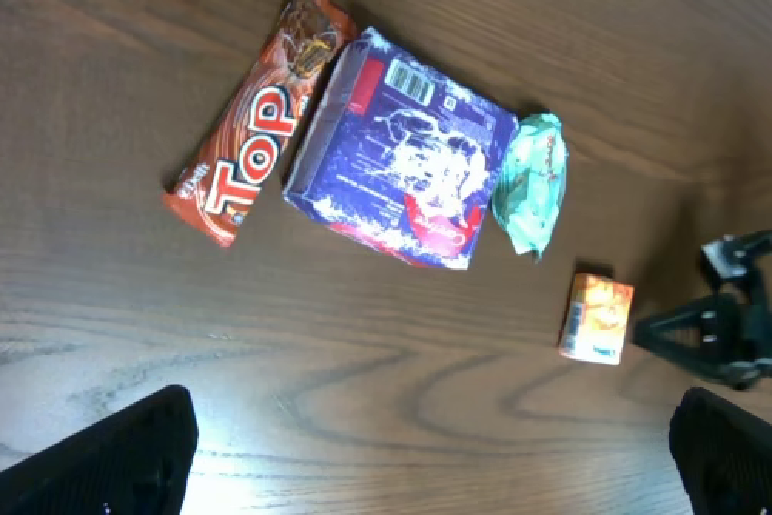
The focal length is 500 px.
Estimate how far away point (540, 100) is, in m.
0.437
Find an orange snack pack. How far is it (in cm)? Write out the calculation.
Pixel: (210, 198)
Edge pixels: (193, 226), (331, 5)
Apparent size = √((331 − 193)² + (226 − 5)²) = 261 px
True size ≈ 16.9 cm
Distance from the camera = focal length × true size / apparent size = 500 × 16.9 / 261 = 32.4 cm
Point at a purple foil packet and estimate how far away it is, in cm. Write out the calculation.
Pixel: (399, 161)
Edge pixels: (317, 113), (491, 191)
Apparent size = √((491 − 317)² + (191 − 113)²) = 191 px
True size ≈ 12.7 cm
Distance from the camera = focal length × true size / apparent size = 500 × 12.7 / 191 = 33.2 cm
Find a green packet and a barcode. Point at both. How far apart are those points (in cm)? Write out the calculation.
Green packet: at (529, 191), depth ≈ 37.9 cm
Barcode: at (406, 80), depth ≈ 31.7 cm
Difference across the image ≈ 11.1 cm
Depth difference = 37.9 − 31.7 = 6.2 cm
Distance = √(difference across the image² + depth difference²) = √(11.1² + 6.2²) = 12.7 cm
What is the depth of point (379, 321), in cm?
38.1
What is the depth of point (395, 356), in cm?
38.7
